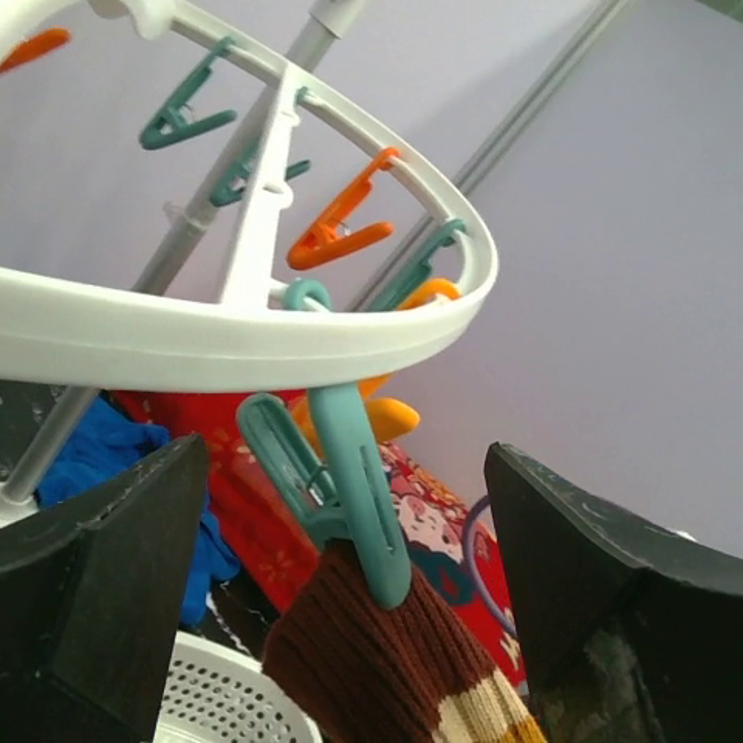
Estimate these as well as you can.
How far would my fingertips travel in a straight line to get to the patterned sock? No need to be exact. 6cm
